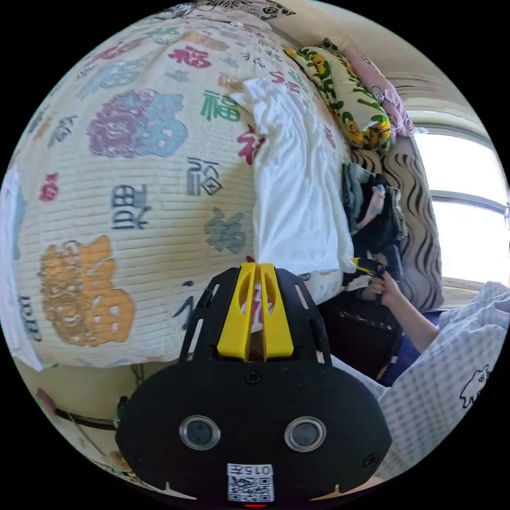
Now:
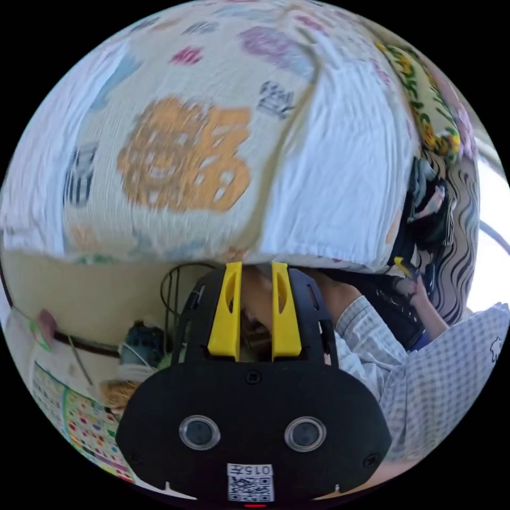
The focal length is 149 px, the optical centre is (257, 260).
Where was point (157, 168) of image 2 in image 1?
[68, 318]
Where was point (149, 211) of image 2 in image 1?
[78, 347]
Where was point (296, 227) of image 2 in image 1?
hidden
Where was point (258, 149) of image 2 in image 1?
[130, 273]
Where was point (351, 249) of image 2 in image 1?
hidden
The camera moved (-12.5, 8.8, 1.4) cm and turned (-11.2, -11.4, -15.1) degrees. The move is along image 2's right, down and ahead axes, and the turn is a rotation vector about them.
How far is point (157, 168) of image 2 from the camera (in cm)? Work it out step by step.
Same point in image 1: (68, 318)
Lens distortion: too large to triangulate
Depth by eye ≈ 12.3 cm
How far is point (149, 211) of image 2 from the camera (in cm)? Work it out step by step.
Same point in image 1: (78, 347)
Lens distortion: too large to triangulate
Depth by eye ≈ 14.3 cm
